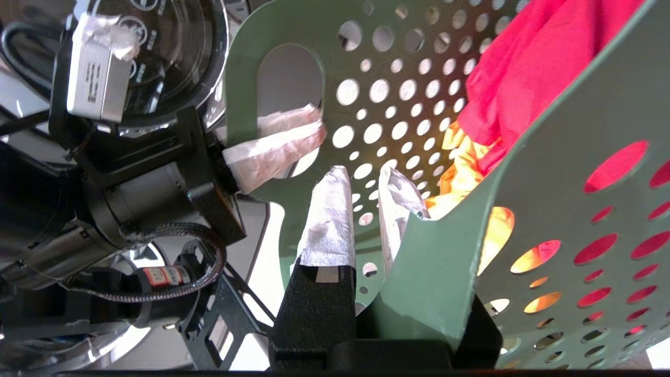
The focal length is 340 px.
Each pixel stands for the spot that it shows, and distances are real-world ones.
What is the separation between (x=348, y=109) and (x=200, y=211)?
12.3cm

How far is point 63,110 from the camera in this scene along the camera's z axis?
177 mm

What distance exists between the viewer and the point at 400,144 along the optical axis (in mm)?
285

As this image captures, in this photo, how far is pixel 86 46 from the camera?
0.563ft

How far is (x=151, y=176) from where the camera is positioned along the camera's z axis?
0.666ft

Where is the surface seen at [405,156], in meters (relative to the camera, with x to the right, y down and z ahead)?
(0.060, -0.029, 0.295)

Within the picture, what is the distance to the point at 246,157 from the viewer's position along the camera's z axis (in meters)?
0.21

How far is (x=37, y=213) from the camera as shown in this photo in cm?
17.9

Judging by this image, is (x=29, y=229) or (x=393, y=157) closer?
(x=29, y=229)

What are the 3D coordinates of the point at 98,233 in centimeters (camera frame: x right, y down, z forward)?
(-14.3, 2.7, 20.0)

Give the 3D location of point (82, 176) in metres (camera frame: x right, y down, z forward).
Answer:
(-0.155, -0.008, 0.203)

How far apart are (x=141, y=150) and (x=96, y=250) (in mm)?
69

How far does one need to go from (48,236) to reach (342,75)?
0.20m

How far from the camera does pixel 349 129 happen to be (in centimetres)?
25.2

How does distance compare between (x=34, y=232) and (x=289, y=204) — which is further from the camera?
(x=289, y=204)

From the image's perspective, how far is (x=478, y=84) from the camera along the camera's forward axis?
27.0cm

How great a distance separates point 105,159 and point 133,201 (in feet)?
0.10

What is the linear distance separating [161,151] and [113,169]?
2.8 centimetres

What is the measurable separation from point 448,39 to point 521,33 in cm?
5.3

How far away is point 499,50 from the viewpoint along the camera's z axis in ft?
0.84

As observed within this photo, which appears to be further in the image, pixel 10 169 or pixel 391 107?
pixel 391 107
